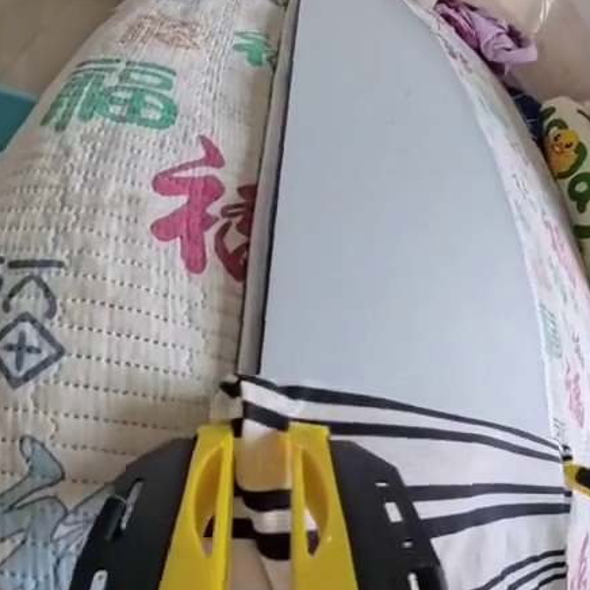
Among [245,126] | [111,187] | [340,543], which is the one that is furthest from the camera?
[245,126]

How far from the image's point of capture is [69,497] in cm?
12.5

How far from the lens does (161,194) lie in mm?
231

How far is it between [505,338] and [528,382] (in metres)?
0.073

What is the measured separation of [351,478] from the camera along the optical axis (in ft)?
0.294

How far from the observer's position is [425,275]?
342 millimetres

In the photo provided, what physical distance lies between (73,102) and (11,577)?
0.295m

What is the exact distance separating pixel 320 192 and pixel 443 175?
0.851 ft

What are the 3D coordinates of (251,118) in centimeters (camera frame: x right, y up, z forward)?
(-3.4, 15.4, 32.0)

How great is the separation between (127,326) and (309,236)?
13.9cm

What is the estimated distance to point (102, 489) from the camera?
0.132 m

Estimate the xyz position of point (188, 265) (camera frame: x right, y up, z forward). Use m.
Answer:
(-0.061, 0.019, 0.219)

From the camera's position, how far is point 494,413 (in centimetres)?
34.0

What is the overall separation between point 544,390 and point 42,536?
57.9 centimetres

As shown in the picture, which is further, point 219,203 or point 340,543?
point 219,203

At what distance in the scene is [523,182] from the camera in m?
0.891

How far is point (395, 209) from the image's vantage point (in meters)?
0.357

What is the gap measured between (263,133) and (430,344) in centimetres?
22.2

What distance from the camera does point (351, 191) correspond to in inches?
12.74

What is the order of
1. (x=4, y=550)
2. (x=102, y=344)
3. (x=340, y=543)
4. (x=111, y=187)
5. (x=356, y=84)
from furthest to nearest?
(x=356, y=84)
(x=111, y=187)
(x=102, y=344)
(x=4, y=550)
(x=340, y=543)

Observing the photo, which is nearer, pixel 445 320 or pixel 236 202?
pixel 236 202

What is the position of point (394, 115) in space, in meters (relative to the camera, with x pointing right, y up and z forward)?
(0.125, 0.232, 0.466)

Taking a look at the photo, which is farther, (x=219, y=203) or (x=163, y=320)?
(x=219, y=203)
